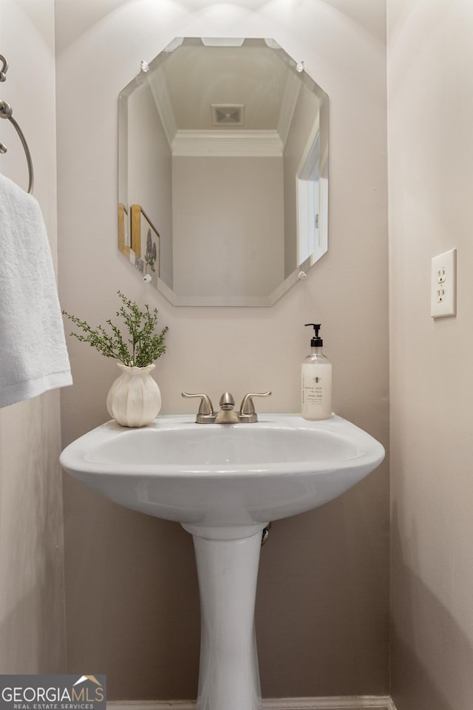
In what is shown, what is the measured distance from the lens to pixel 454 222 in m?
0.86

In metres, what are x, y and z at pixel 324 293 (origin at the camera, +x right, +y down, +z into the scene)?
(0.23, -0.16, 1.20)

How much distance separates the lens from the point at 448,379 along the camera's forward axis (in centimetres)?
89

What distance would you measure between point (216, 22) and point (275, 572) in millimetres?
1427

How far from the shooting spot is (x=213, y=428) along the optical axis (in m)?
1.05

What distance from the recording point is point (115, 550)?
120 cm

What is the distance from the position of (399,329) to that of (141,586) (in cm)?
93

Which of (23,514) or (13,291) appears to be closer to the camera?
(13,291)

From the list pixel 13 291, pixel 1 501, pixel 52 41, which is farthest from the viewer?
pixel 52 41

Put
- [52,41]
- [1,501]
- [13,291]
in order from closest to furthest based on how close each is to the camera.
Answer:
[13,291] → [1,501] → [52,41]

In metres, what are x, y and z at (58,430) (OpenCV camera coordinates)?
(-0.45, 0.19, 1.18)

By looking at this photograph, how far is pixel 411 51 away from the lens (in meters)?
1.05

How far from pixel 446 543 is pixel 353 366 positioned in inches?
18.3

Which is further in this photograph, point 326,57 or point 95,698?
point 326,57

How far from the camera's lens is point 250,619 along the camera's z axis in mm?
931

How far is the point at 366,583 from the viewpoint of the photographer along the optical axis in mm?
1211

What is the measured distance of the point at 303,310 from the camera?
47.4 inches

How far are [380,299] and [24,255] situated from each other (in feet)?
2.78

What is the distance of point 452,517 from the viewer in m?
0.88

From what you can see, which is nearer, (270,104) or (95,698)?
(95,698)

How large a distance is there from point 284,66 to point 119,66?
1.38ft

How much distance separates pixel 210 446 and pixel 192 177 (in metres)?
0.69

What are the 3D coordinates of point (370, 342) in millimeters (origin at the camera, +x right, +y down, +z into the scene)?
(349, -34, 1205)
